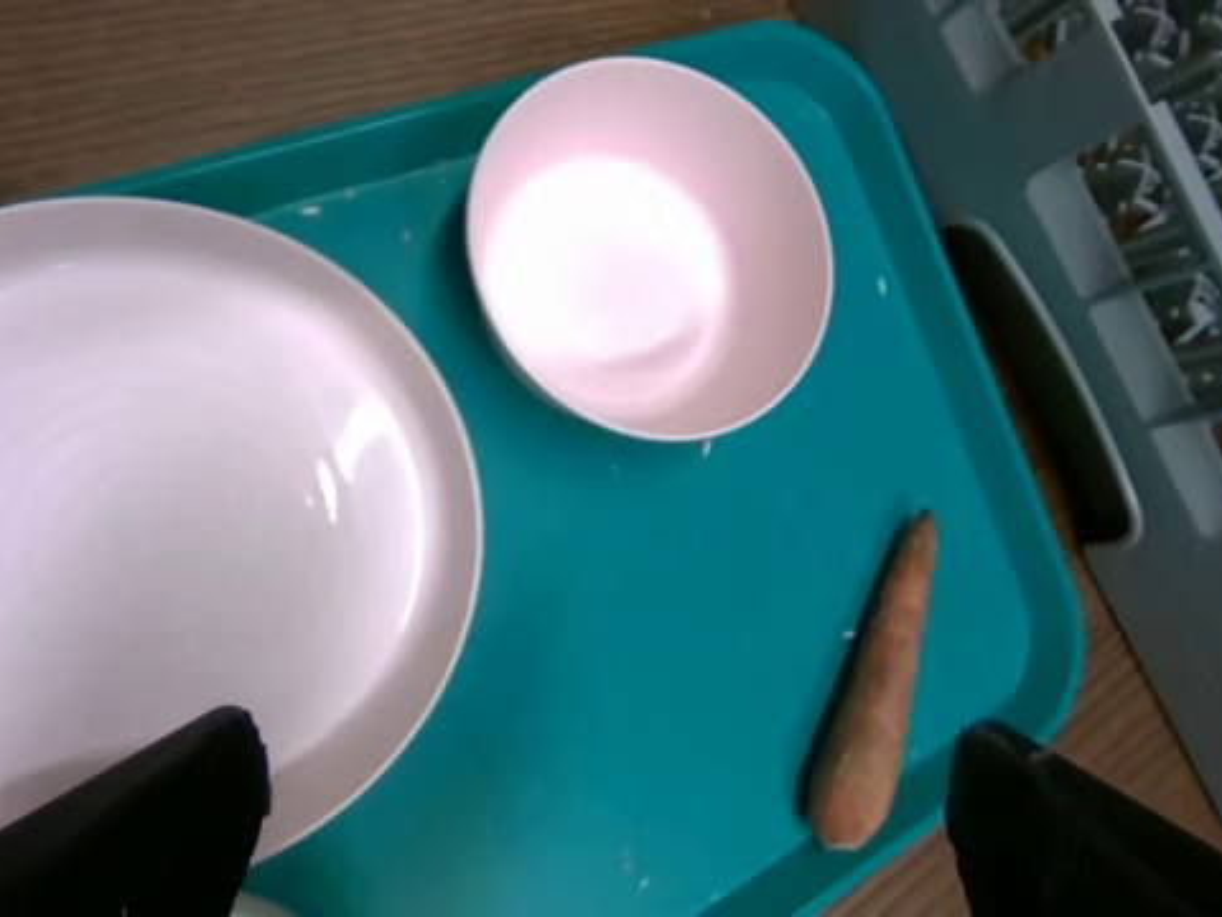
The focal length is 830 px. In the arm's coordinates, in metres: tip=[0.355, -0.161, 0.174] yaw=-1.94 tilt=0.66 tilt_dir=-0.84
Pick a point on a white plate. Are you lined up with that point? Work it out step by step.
White plate: pixel (141, 526)
Going straight down, the gripper lands at: (424, 631)
Offset right in the image ~ -0.080 m
Offset up in the image ~ 0.029 m
Image right, in the arm's axes = (cos(yaw), sin(yaw)) = (cos(-1.94), sin(-1.94)) = (-0.361, -0.933)
Image up, in the arm's axes = (-sin(yaw), cos(yaw)) = (0.933, -0.361)
Move = offset right * image right + offset up * image up = -0.080 * (-0.361, -0.933) + 0.029 * (0.933, -0.361) = (0.056, 0.064) m
Goal = tip + move = (0.355, -0.161) + (0.056, 0.064) = (0.411, -0.097) m
Length of the move = sqrt(0.056**2 + 0.064**2) = 0.085 m
Lined up (within 0.02 m)? 0.085 >= 0.02, so no
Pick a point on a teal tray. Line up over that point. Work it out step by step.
Teal tray: pixel (584, 793)
Going straight down, the gripper lands at: (424, 631)
Offset right in the image ~ 0.057 m
Offset up in the image ~ -0.056 m
Image right, in the arm's axes = (cos(yaw), sin(yaw)) = (cos(-1.94), sin(-1.94)) = (-0.361, -0.933)
Image up, in the arm's axes = (-sin(yaw), cos(yaw)) = (0.933, -0.361)
Move = offset right * image right + offset up * image up = 0.057 * (-0.361, -0.933) + (-0.056) * (0.933, -0.361) = (-0.073, -0.033) m
Goal = tip + move = (0.355, -0.161) + (-0.073, -0.033) = (0.282, -0.194) m
Length of the move = sqrt((-0.073)**2 + (-0.033)**2) = 0.080 m
Already lined up (within 0.02 m)? 0.080 >= 0.02, so no
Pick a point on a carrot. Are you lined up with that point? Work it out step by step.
Carrot: pixel (859, 755)
Going straight down, the gripper lands at: (424, 631)
Offset right in the image ~ 0.150 m
Offset up in the image ~ -0.044 m
Image right, in the arm's axes = (cos(yaw), sin(yaw)) = (cos(-1.94), sin(-1.94)) = (-0.361, -0.933)
Image up, in the arm's axes = (-sin(yaw), cos(yaw)) = (0.933, -0.361)
Move = offset right * image right + offset up * image up = 0.150 * (-0.361, -0.933) + (-0.044) * (0.933, -0.361) = (-0.095, -0.124) m
Goal = tip + move = (0.355, -0.161) + (-0.095, -0.124) = (0.260, -0.285) m
Length of the move = sqrt((-0.095)**2 + (-0.124)**2) = 0.156 m
Lined up (within 0.02 m)? 0.156 >= 0.02, so no
